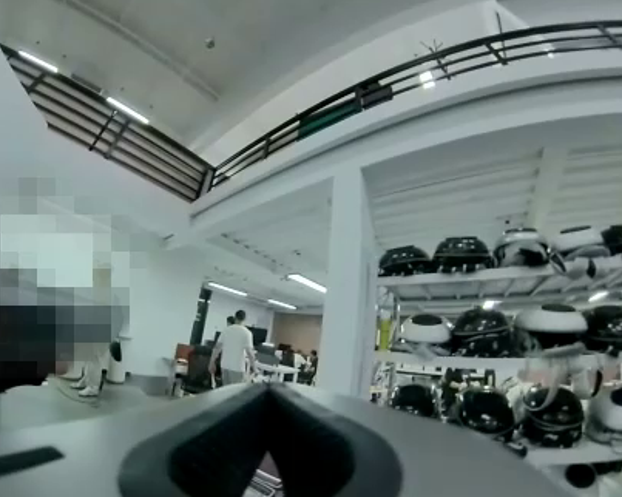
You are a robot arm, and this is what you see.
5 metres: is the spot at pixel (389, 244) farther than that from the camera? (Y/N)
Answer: N
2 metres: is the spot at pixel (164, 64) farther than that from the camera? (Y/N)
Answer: Y
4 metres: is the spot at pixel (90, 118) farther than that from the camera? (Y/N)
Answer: N
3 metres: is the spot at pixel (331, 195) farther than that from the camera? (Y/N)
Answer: N
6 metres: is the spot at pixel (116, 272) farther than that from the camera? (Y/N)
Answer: N
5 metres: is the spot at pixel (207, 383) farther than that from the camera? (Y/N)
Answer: N
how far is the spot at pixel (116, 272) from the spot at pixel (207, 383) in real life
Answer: 2.43 metres
